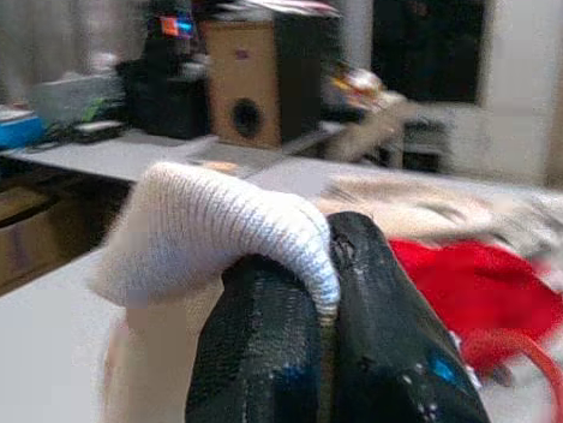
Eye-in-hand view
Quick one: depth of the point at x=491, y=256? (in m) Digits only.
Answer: 0.540
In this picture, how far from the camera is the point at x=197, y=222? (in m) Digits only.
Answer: 0.073
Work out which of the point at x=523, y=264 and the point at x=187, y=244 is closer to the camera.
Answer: point at x=187, y=244
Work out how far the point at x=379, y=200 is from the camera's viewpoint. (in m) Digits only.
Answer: 0.846
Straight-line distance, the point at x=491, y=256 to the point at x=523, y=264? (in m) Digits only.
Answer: 0.041
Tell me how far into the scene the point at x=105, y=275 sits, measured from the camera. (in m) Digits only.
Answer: 0.093
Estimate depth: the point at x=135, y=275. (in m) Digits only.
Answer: 0.086
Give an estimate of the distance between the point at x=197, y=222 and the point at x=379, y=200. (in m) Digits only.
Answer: 0.794
